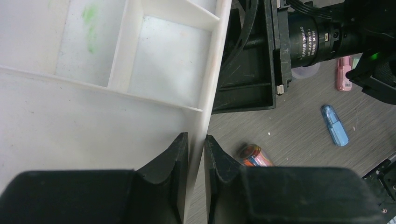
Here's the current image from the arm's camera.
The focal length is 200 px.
Query: Distance from camera: which is greater, the point at x=367, y=46 or the top tray @ x=154, y=70?
Result: the point at x=367, y=46
Query: What's the distance to the point at x=374, y=29 from the camera position? Give it in centimeters.
Result: 17.4 centimetres
Query: Does the point at x=372, y=53 appear closer to the camera than the point at x=86, y=36 in this picture?
Result: nope
Query: If I'm looking through this camera, how far away is the point at x=0, y=75? Give it in centimeters.
Result: 15.3 centimetres
Query: The point at x=32, y=10 from the top tray @ x=154, y=70, distance? Give it in centimeters.
Result: 10.1 centimetres
Query: At what distance from the camera does the point at x=395, y=79 appear? Give it in centimeters.
Result: 20.0 centimetres
